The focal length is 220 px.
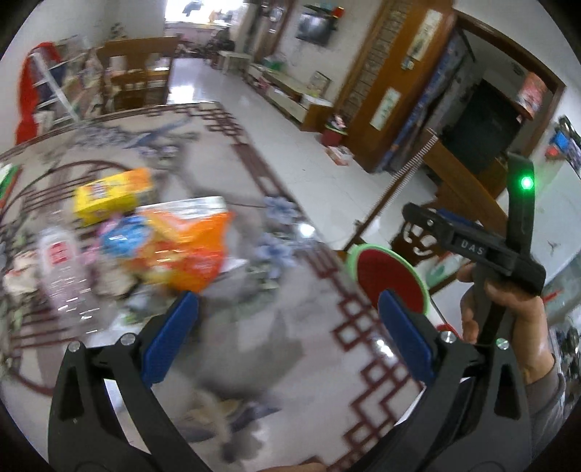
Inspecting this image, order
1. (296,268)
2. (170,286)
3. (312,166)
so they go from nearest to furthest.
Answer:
(170,286) < (296,268) < (312,166)

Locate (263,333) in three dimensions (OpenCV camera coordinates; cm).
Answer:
(-3.1, 12.5, 24.5)

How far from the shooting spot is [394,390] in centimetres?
22.8

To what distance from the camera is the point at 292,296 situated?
0.288 metres

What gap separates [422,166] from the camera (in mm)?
3174

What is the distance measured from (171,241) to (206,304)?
9.8 cm

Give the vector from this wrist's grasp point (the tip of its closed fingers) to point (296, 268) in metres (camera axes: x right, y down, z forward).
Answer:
(0.011, 0.023, 0.189)

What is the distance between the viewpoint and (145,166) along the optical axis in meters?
0.348

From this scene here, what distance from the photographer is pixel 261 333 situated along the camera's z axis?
0.243 m

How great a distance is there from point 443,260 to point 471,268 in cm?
169.0

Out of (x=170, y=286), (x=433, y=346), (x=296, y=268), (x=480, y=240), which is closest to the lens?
(x=433, y=346)

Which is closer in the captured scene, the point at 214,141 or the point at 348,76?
the point at 214,141

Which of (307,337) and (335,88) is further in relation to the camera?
(335,88)

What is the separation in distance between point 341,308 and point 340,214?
1442 millimetres

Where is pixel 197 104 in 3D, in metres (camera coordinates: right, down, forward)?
(-0.284, -0.386, 0.576)

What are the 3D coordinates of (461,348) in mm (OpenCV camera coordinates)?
(65, 45, 56)

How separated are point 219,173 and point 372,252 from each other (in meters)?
0.403

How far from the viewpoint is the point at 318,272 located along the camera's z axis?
0.327m

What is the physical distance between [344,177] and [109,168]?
6.611ft

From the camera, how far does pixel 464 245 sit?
5.21 inches

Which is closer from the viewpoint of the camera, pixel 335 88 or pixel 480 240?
pixel 480 240

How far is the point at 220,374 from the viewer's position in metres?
0.197

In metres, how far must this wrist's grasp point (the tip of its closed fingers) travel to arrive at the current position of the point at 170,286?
0.133

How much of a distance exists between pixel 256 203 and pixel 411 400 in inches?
16.26

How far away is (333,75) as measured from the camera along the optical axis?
2.277 metres

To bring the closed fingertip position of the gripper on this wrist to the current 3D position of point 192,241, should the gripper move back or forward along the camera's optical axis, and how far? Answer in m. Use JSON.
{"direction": "forward", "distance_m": 0.070}

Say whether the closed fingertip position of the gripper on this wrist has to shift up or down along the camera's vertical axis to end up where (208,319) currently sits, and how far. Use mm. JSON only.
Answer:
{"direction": "down", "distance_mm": 71}
